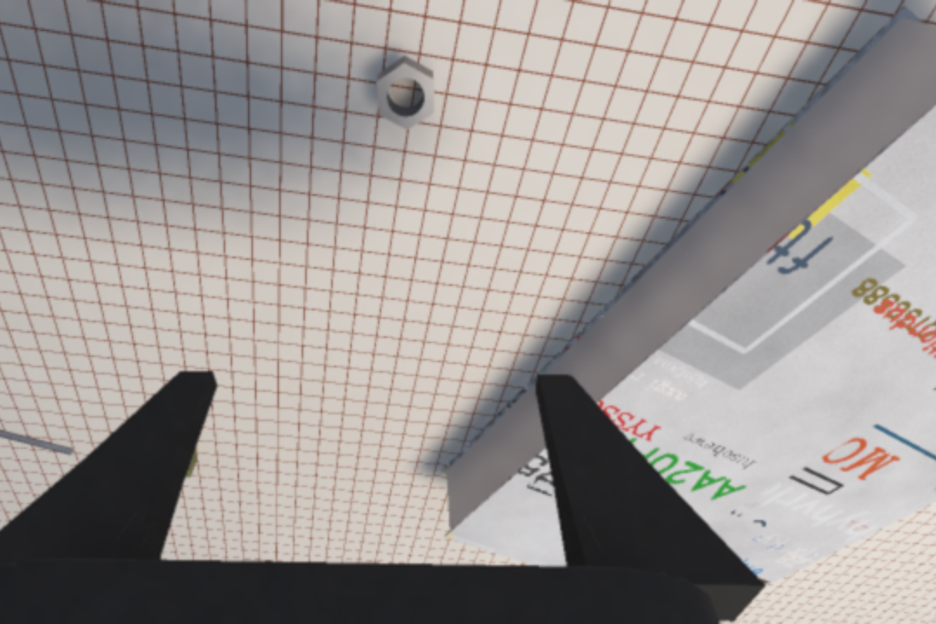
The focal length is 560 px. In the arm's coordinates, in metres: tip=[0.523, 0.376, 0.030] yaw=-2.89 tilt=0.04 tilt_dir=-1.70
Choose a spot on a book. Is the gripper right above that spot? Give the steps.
Book: pixel (780, 335)
Spot straight below the gripper: (387, 206)
Offset right in the image ≈ 0.124 m
Offset up in the image ≈ -0.027 m
Image right, in the arm's axes = (cos(yaw), sin(yaw)) = (cos(-2.89), sin(-2.89)) = (-0.969, -0.249)
Image up, in the arm's axes = (-sin(yaw), cos(yaw)) = (0.249, -0.969)
Move = offset right * image right + offset up * image up = 0.124 * (-0.969, -0.249) + (-0.027) * (0.249, -0.969) = (-0.127, -0.005) m
New position = tip + move = (0.523, 0.376) + (-0.127, -0.005) = (0.396, 0.371) m
Distance to move = sqrt((-0.127)^2 + (-0.005)^2) = 0.127 m
Lined up (within 0.02 m)? 0.127 >= 0.02, so no
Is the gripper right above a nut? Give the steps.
Nut: pixel (399, 111)
Spot straight below the gripper: (387, 206)
Offset right in the image ≈ 0.004 m
Offset up in the image ≈ 0.033 m
Image right, in the arm's axes = (cos(yaw), sin(yaw)) = (cos(-2.89), sin(-2.89)) = (-0.969, -0.249)
Image up, in the arm's axes = (-sin(yaw), cos(yaw)) = (0.249, -0.969)
Move = offset right * image right + offset up * image up = 0.004 * (-0.969, -0.249) + 0.033 * (0.249, -0.969) = (0.004, -0.033) m
New position = tip + move = (0.523, 0.376) + (0.004, -0.033) = (0.527, 0.343) m
Distance to move = sqrt(0.004^2 + (-0.033)^2) = 0.033 m
Lined up (within 0.02 m)? 0.033 >= 0.02, so no
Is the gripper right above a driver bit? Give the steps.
Driver bit: pixel (23, 439)
Spot straight below the gripper: (387, 206)
Offset right in the image ≈ -0.174 m
Offset up in the image ≈ -0.119 m
Image right, in the arm's axes = (cos(yaw), sin(yaw)) = (cos(-2.89), sin(-2.89)) = (-0.969, -0.249)
Image up, in the arm's axes = (-sin(yaw), cos(yaw)) = (0.249, -0.969)
Move = offset right * image right + offset up * image up = -0.174 * (-0.969, -0.249) + (-0.119) * (0.249, -0.969) = (0.139, 0.159) m
New position = tip + move = (0.523, 0.376) + (0.139, 0.159) = (0.662, 0.535) m
Distance to move = sqrt(0.139^2 + 0.159^2) = 0.211 m
Lined up (within 0.02 m)? 0.211 >= 0.02, so no
